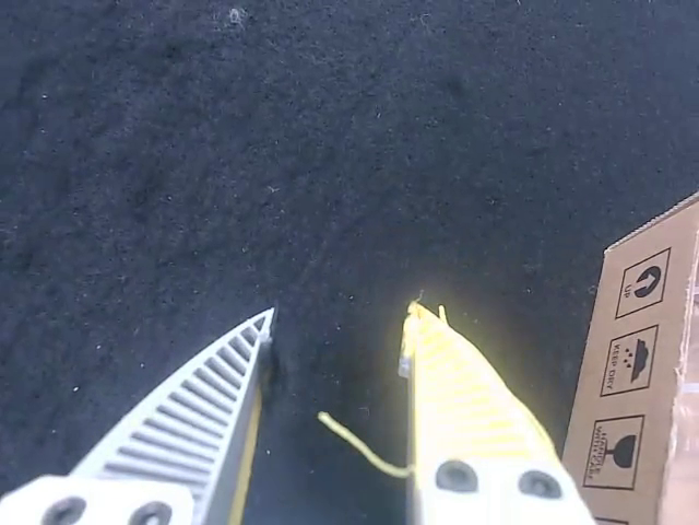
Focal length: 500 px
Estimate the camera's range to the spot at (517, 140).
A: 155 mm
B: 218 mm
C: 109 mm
B

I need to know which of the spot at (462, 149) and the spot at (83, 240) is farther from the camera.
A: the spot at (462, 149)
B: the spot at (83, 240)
A

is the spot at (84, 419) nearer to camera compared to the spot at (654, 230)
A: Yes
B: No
A

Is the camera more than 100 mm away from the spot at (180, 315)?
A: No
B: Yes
B

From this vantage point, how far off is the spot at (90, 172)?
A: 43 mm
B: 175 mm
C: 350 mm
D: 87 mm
B

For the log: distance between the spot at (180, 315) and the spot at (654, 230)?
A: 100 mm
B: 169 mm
B

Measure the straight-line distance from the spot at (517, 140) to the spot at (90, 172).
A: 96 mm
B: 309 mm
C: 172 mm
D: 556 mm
C

